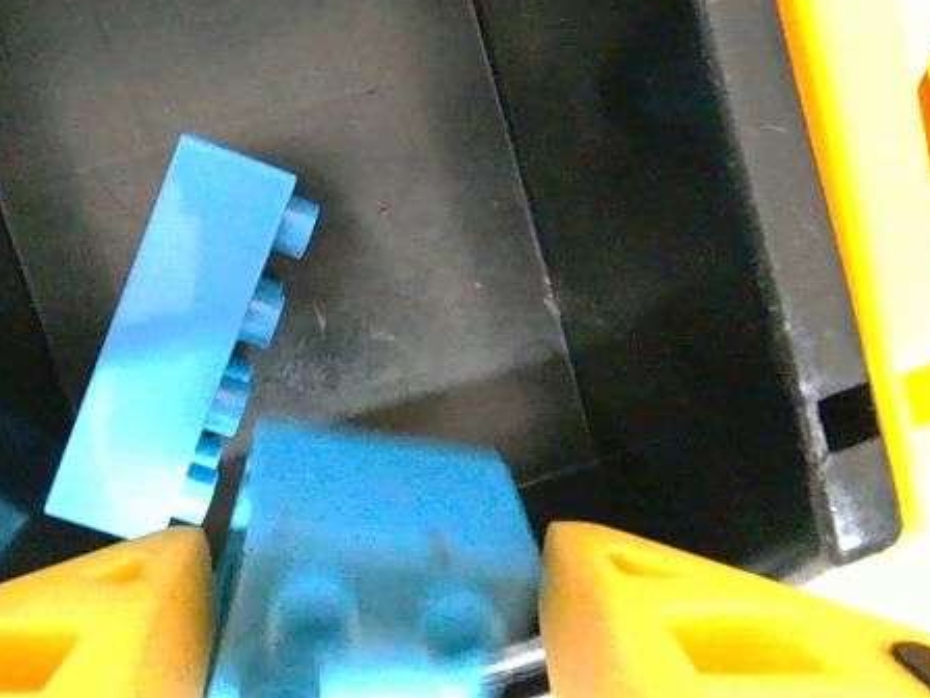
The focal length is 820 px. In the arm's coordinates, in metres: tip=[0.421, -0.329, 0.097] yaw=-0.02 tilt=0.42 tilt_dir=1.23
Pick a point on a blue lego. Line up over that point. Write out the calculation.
Blue lego: pixel (169, 389)
Spot straight below the gripper: (375, 568)
Offset right in the picture ~ -0.027 m
Offset up in the picture ~ 0.014 m
Picture right, in the arm's axes = (cos(yaw), sin(yaw)) = (cos(-0.02), sin(-0.02)) = (1.000, -0.020)
Picture up, in the arm's axes = (-sin(yaw), cos(yaw)) = (0.020, 1.000)
Move = offset right * picture right + offset up * picture up = -0.027 * (1.000, -0.020) + 0.014 * (0.020, 1.000) = (-0.027, 0.015) m
Goal = tip + move = (0.421, -0.329) + (-0.027, 0.015) = (0.394, -0.314) m
Distance to move = sqrt((-0.027)**2 + 0.015**2) = 0.031 m
Lined up before the move (within 0.02 m)? 0.031 >= 0.02, so no
